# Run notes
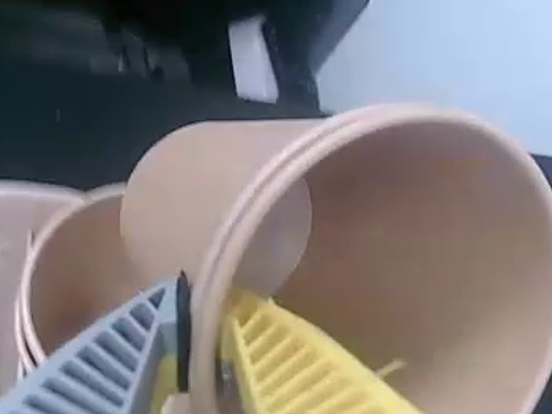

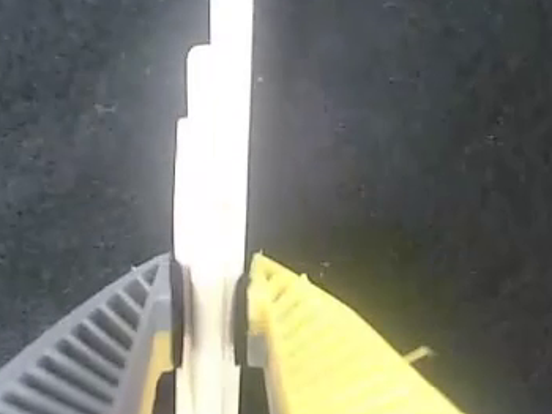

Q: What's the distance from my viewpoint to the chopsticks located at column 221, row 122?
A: 11.7 cm
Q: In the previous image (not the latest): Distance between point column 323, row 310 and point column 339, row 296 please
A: 0.6 cm
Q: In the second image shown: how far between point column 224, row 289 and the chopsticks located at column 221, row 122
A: 2.9 cm
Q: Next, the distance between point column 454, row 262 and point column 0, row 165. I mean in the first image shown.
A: 36.4 cm
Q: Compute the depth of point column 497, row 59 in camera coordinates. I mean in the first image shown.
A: 102.5 cm
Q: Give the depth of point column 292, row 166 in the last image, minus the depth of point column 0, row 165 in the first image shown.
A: -32.9 cm
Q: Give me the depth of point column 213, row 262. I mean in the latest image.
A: 12.2 cm
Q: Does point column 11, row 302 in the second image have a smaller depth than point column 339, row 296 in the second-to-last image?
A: yes
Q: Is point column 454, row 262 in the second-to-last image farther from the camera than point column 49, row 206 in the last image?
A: yes
